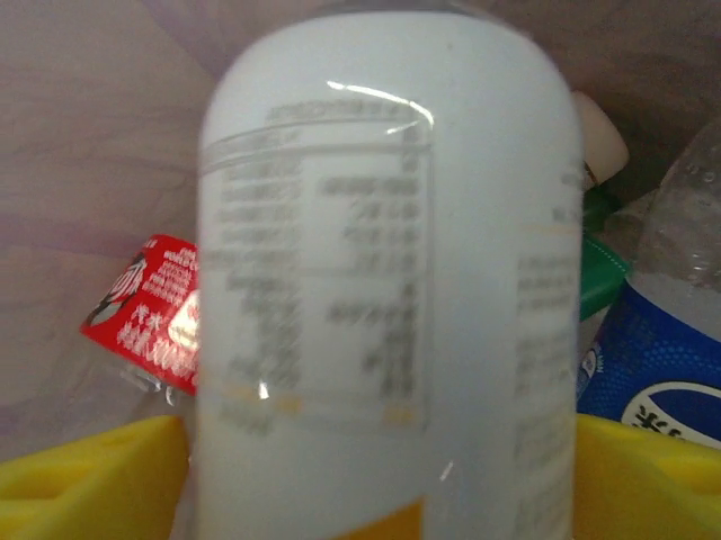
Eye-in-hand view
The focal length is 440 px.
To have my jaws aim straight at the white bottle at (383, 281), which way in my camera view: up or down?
up
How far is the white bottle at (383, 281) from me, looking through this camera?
~2.3 inches
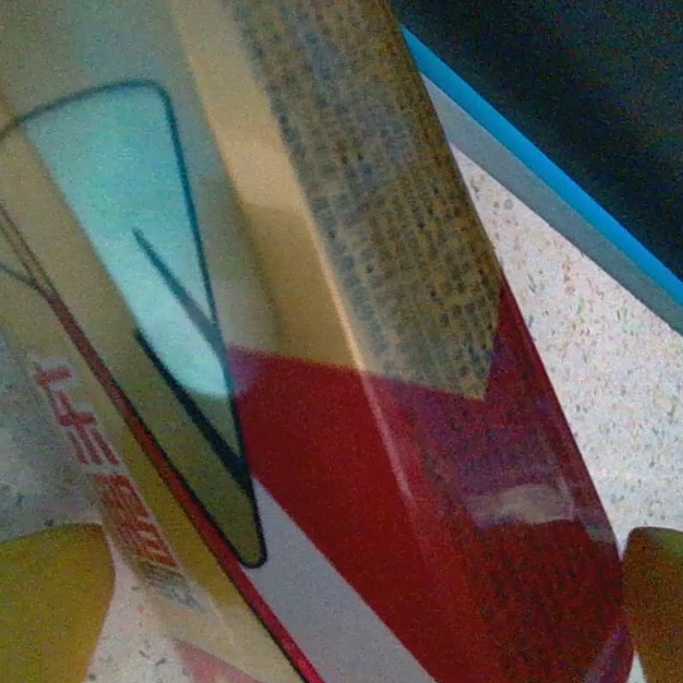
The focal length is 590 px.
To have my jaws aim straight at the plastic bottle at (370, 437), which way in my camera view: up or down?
up
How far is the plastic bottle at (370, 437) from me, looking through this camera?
~2.4 inches
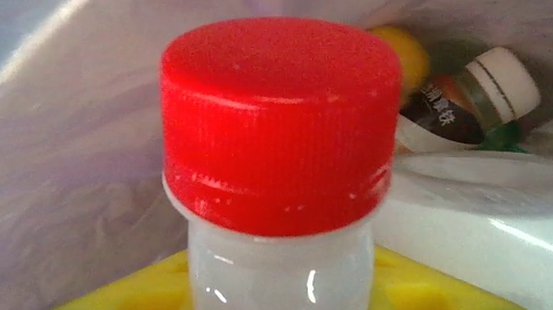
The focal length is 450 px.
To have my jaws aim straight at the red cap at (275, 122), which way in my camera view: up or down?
up
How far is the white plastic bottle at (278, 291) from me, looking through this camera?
~2.0 inches
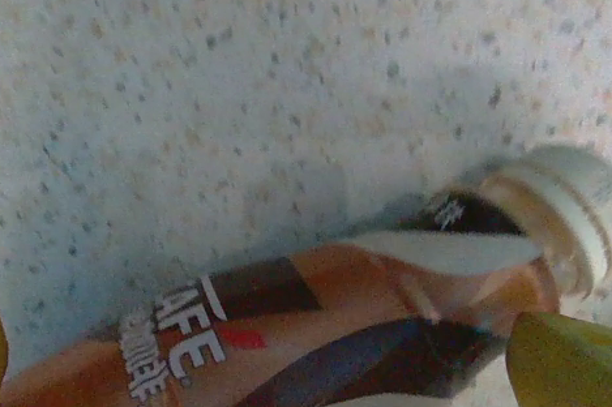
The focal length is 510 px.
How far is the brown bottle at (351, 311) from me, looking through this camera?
~3.8 inches
